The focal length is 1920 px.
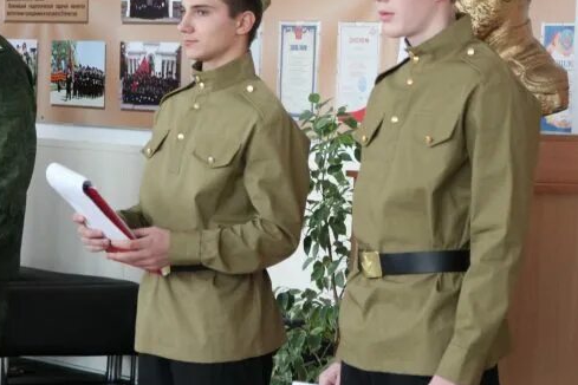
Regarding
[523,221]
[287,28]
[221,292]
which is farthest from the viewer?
[287,28]

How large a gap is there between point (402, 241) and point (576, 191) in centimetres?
56

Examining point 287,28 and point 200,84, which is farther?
point 287,28

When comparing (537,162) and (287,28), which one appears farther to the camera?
(287,28)

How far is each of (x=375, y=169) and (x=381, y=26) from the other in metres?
1.89

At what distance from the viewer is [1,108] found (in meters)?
5.76

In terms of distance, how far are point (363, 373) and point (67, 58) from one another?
336 centimetres

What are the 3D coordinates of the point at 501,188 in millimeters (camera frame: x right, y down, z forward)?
(405, -8, 3644)

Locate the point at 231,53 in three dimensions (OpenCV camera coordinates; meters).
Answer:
(-0.13, -0.32, 4.46)

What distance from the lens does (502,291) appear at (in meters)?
3.61

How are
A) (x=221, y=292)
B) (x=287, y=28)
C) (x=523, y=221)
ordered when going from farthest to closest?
(x=287, y=28) > (x=221, y=292) > (x=523, y=221)

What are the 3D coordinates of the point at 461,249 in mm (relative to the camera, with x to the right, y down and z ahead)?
(338, 112, 3749)

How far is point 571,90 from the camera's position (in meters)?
4.64

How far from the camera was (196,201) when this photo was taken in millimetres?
4347

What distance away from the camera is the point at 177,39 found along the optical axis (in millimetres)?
6451

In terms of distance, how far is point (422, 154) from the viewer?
3752mm

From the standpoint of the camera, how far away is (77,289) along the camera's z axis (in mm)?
6156

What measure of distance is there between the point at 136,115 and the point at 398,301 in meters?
3.00

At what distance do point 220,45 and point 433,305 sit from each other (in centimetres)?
101

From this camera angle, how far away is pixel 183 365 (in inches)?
172

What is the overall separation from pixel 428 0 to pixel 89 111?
321 centimetres

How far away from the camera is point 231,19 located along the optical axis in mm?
4430

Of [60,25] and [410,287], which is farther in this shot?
[60,25]
